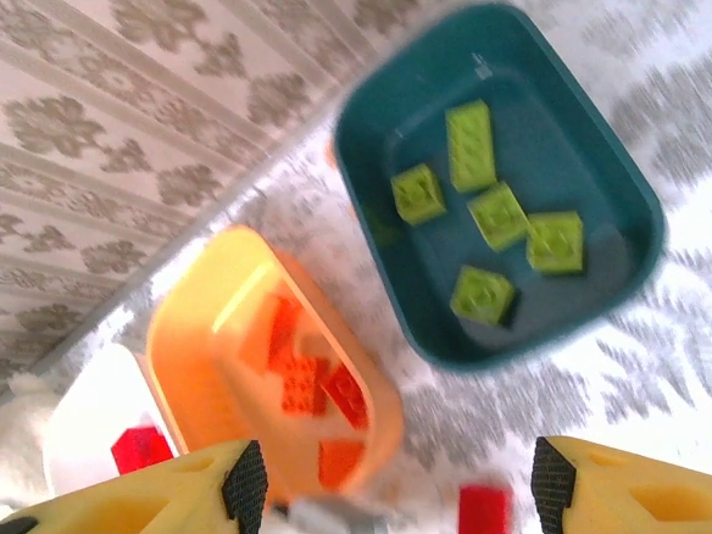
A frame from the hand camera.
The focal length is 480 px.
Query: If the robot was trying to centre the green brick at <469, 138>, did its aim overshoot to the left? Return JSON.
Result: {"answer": "yes"}
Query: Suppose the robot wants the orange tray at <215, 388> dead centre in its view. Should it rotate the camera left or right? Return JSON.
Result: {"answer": "left"}
